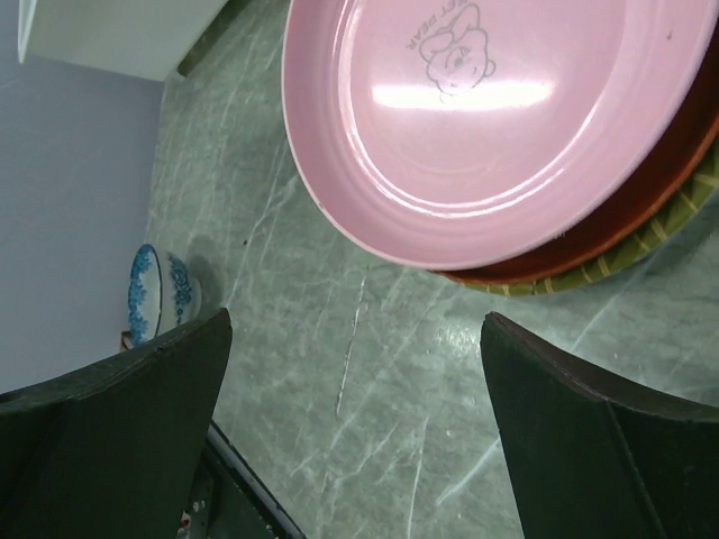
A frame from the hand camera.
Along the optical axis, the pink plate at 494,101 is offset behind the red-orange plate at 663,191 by 5.1 cm.
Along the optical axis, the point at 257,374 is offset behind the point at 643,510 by 34.3 cm.
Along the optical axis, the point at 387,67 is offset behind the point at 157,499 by 13.2 cm.
